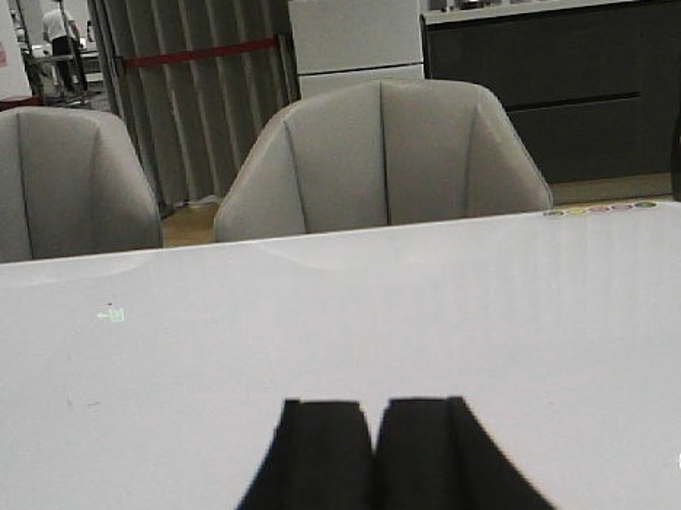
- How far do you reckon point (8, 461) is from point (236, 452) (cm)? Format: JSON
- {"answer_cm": 16}
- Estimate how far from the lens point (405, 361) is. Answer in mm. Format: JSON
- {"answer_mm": 571}
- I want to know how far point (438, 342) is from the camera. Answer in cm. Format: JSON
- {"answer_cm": 60}
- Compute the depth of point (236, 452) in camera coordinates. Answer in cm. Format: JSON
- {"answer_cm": 48}
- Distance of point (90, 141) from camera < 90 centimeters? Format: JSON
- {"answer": false}
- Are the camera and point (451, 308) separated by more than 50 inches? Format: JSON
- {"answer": false}
